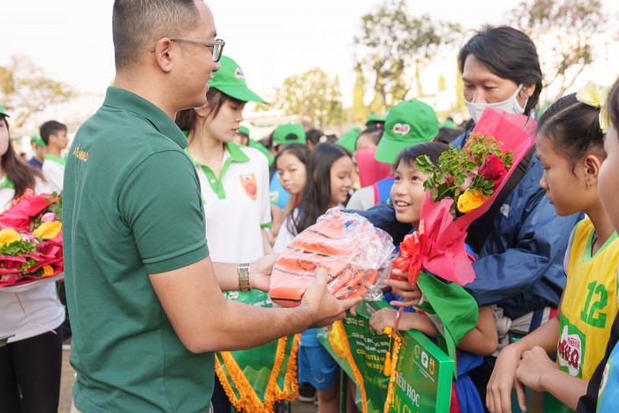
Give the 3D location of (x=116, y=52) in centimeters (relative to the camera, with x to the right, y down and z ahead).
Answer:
(-66, -52, 224)

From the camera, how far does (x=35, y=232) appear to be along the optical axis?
362cm

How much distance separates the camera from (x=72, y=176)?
230 cm

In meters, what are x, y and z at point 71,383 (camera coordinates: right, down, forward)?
(-2.47, 1.84, 6.99)

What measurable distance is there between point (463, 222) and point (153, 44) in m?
1.31

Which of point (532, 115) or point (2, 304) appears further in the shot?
point (2, 304)

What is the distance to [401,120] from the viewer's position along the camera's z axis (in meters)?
4.70

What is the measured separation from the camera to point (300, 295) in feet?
8.13

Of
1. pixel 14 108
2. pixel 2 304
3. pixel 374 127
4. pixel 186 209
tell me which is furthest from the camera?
pixel 14 108

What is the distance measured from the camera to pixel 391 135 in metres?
4.75

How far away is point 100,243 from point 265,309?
58 cm

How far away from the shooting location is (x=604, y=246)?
2.15 metres

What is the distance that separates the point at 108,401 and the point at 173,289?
0.50 meters

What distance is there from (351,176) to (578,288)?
10.9ft

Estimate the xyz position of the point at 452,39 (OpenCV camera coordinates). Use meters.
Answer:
(5.85, -6.84, 26.09)

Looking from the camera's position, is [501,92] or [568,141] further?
[501,92]

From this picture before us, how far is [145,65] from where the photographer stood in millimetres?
2220

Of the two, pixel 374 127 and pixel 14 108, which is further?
pixel 14 108

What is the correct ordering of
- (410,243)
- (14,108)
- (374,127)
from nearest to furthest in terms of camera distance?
(410,243), (374,127), (14,108)

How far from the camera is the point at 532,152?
2872 millimetres

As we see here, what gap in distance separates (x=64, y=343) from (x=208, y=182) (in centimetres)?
559

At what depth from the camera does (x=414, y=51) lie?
1017 inches

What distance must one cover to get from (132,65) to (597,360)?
1837mm
